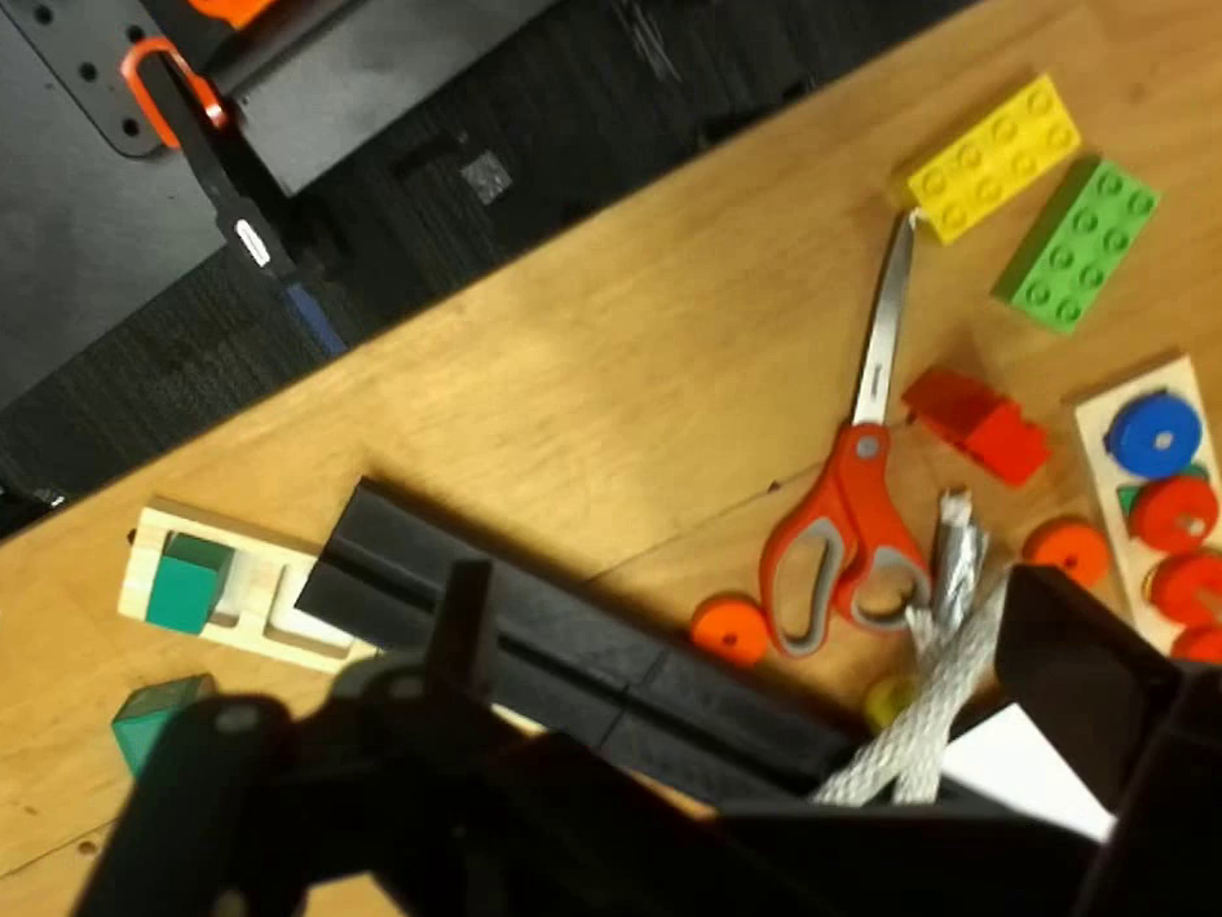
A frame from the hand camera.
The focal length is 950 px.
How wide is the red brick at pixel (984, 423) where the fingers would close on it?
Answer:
around 2.7 centimeters
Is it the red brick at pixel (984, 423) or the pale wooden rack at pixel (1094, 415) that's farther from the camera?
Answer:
the pale wooden rack
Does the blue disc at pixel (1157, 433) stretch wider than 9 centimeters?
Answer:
no
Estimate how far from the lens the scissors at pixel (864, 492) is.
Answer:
around 42.7 centimeters
